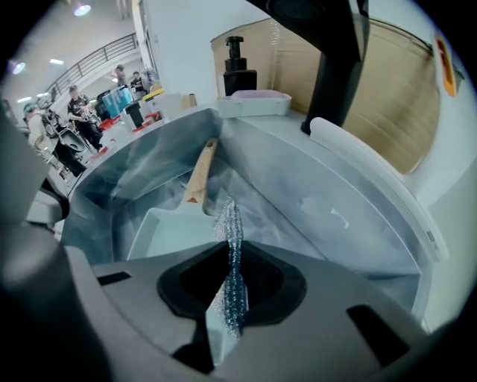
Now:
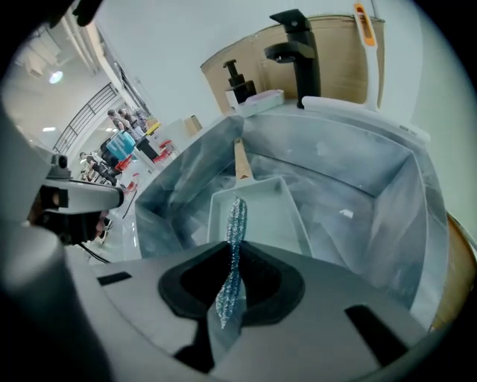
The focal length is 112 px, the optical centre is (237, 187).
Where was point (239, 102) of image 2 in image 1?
[227, 94]
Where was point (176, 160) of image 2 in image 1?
[121, 150]
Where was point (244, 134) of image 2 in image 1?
[222, 138]
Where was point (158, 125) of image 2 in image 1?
[160, 92]
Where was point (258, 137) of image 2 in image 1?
[236, 149]
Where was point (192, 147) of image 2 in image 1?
[144, 139]
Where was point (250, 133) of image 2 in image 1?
[227, 140]
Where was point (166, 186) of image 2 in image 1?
[107, 179]
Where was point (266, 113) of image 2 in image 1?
[250, 122]
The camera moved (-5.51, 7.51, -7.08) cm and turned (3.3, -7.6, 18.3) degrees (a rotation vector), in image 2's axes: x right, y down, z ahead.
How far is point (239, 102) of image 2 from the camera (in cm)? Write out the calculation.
In image 1: (227, 94)
Lens distortion: too large to triangulate
Estimated depth ≈ 27.4 cm
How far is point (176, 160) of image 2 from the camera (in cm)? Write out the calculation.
In image 1: (121, 150)
Lens distortion: too large to triangulate
Estimated depth ≈ 24.9 cm
